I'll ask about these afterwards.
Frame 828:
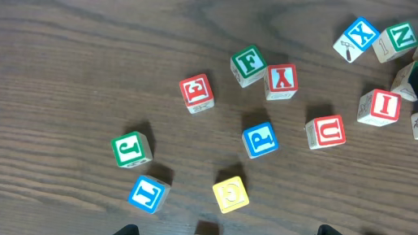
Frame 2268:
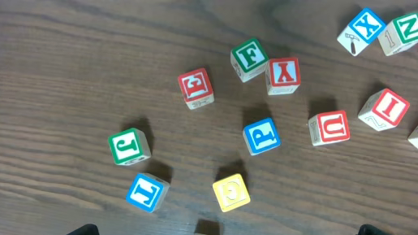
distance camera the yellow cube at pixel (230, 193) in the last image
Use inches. 10.3in
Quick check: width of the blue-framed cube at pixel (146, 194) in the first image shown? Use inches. 1.3in
